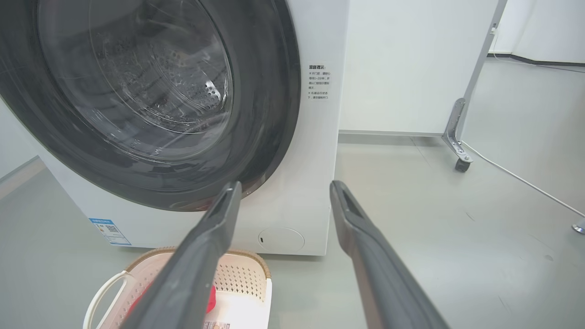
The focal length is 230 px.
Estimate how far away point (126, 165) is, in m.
0.43
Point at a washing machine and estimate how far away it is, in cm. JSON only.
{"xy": [171, 95], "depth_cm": 39.4}
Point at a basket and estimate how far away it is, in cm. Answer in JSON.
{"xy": [242, 281], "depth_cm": 50.0}
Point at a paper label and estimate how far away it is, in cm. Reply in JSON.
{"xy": [320, 76], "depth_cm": 32.3}
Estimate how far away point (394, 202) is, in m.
0.78
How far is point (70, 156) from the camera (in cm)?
40.9
